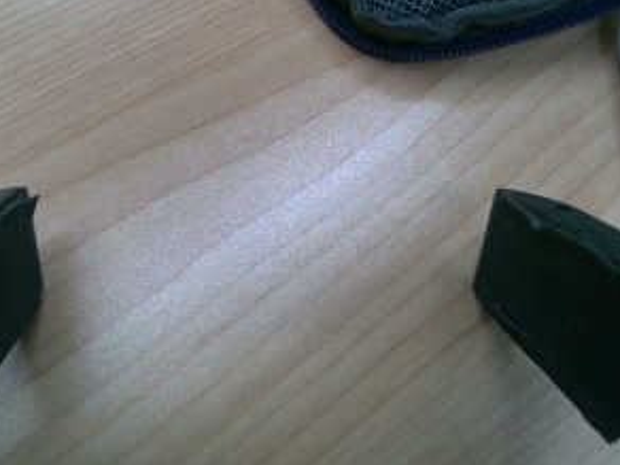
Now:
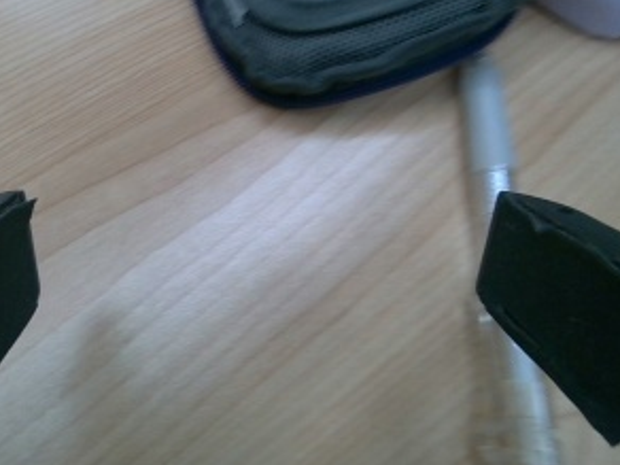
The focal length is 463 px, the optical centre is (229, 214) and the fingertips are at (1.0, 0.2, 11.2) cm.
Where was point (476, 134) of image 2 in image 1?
out of view
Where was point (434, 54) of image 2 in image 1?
out of view
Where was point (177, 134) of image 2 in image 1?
[261, 87]
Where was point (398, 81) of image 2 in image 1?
[543, 30]
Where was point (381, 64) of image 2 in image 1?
[533, 4]
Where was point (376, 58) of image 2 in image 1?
out of view
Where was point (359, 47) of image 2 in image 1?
out of view
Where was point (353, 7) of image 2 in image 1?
out of view
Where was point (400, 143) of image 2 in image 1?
[542, 108]
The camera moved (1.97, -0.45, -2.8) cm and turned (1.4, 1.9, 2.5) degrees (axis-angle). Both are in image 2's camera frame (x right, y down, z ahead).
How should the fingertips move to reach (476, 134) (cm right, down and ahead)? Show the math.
Same point in image 1: out of view, so can't triangulate
Depth ≈ 14.2 cm
Right of the camera = (x - centre x) · depth / focal length = (476 - 229) · 14.2 / 463 = 7.6 cm
Down from the camera = (y - centre y) · depth / focal length = (134 - 214) · 14.2 / 463 = -2.5 cm
Offset = (right, down, depth) - fingertips = (7.6, -2.5, 14.2) - (1.0, 0.2, 11.2) = (6.6, -2.7, 3.0) cm
Between the fingers? no
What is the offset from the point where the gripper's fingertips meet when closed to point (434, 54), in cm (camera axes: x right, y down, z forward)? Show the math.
Same point in image 1: out of view, so can't triangulate
Depth ≈ 14.1 cm
Right of the camera = (x - centre x) · depth / focal length = (434 - 229) · 14.1 / 463 = 6.2 cm
Down from the camera = (y - centre y) · depth / focal length = (54 - 214) · 14.1 / 463 = -4.9 cm
Offset = (right, down, depth) - fingertips = (6.2, -4.9, 14.1) - (1.0, 0.2, 11.2) = (5.2, -5.1, 2.9) cm
Between the fingers? no
